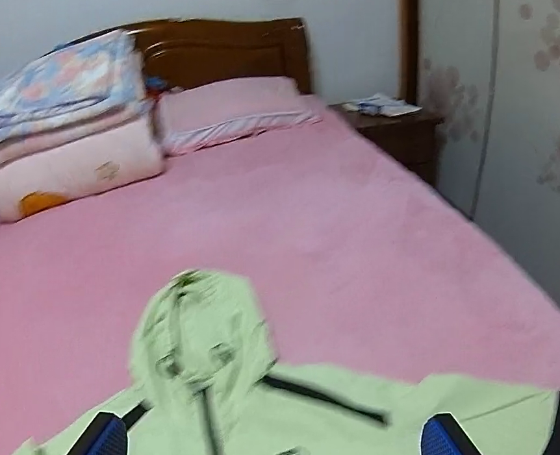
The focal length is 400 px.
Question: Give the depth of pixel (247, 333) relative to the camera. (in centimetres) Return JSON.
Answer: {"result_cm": 62.9}

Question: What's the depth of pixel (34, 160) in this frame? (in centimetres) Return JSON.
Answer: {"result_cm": 111.8}

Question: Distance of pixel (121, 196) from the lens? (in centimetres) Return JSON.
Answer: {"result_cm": 119.6}

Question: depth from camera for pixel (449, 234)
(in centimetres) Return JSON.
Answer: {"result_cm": 88.7}

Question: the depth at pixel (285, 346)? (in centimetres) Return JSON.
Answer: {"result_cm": 64.2}

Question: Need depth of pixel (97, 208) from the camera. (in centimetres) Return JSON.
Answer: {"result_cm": 115.5}

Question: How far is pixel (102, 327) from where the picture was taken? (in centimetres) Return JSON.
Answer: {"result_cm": 72.0}

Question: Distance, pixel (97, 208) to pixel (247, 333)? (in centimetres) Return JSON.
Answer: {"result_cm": 77.1}

